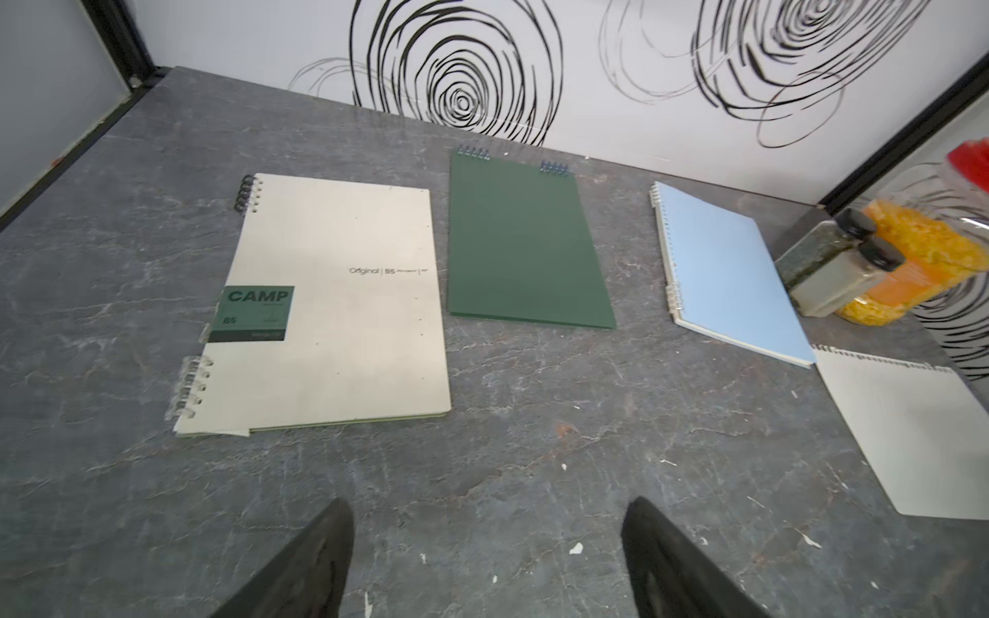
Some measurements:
What direction, left or right, puts the gripper in line with the cream notebook at (324, 348)? Tell me briefly.
Left!
Give me the fingertip distance to the dark green notebook at (523, 258). No need to be exact. Tell me briefly.
332 millimeters in a straight line.
Give the along-axis distance from the fingertip plane to the cream notebook at (324, 348). No need to be exact. Tell me briefly.
It's 181 millimeters.
